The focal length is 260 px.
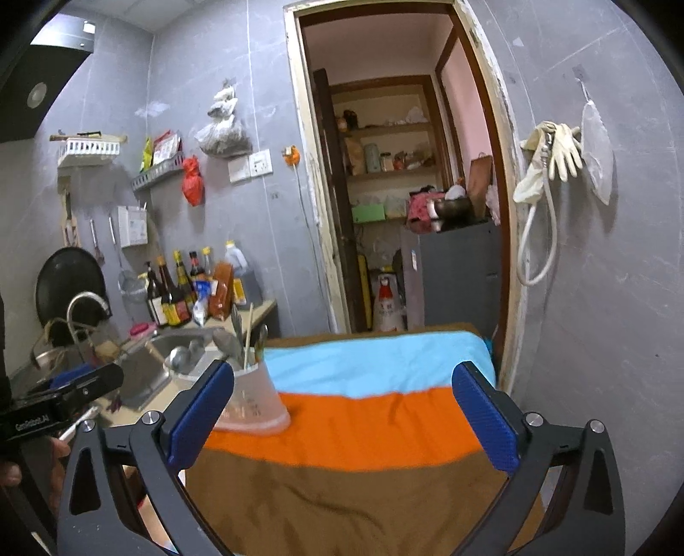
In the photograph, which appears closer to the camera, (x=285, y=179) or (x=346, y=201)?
(x=285, y=179)

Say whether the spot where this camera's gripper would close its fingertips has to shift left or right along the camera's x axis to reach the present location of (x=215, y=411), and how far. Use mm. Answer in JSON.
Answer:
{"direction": "left", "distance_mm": 50}

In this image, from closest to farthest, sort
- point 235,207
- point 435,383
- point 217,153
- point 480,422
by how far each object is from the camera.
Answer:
point 480,422 < point 435,383 < point 217,153 < point 235,207

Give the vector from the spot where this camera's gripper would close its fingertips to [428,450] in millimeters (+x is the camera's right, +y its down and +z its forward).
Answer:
(117, 180, 152)

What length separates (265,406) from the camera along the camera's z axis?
0.344 m

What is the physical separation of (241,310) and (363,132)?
69.63 inches

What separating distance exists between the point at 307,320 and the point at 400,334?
514 mm

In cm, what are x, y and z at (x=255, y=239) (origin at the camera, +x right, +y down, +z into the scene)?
(-30.7, -17.0, 92.4)

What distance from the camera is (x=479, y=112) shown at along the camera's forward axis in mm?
1098

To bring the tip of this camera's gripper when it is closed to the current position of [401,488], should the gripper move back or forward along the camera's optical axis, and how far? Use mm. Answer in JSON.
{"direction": "forward", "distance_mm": 101}

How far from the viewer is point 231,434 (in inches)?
13.72

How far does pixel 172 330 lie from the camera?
0.823 metres

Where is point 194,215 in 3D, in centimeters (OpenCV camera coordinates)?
(-59.1, -28.4, 92.8)

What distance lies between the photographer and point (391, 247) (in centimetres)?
206.7

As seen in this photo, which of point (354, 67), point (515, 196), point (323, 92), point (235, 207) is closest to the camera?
point (515, 196)

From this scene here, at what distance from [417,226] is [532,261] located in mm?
834

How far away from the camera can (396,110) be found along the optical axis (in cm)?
184.5

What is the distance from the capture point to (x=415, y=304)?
4.841ft

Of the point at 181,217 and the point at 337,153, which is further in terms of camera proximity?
the point at 337,153

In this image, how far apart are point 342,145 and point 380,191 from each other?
1.640ft

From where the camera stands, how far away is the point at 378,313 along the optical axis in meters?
1.954

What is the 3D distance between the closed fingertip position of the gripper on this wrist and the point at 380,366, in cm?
37.2

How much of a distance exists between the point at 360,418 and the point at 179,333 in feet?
2.419

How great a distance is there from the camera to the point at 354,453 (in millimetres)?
301

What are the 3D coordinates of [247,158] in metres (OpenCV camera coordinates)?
(-0.330, -0.457, 0.824)

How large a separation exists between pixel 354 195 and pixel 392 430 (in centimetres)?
203.7

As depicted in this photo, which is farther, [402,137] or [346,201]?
[402,137]
